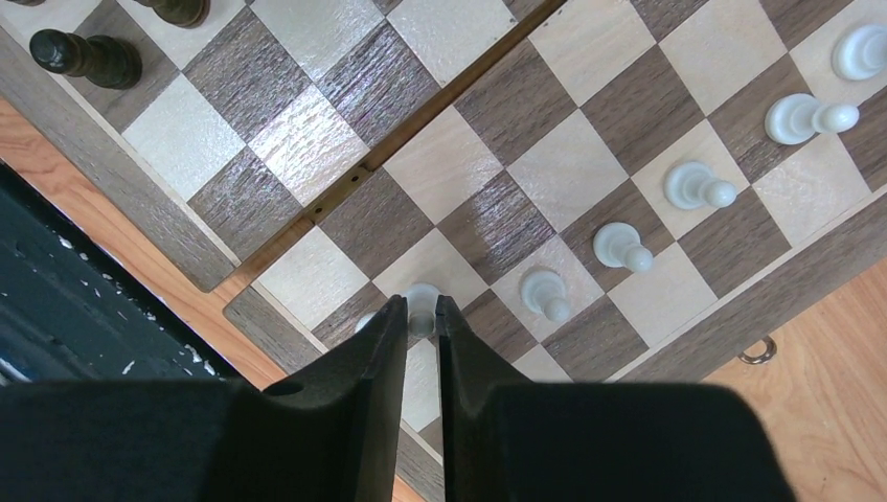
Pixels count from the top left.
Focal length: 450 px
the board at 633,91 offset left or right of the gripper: right: 6.8 centimeters
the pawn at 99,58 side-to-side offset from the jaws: left: 9.3 centimeters
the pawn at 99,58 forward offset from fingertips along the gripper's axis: 4.5 centimeters
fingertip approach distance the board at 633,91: 5.1 centimeters
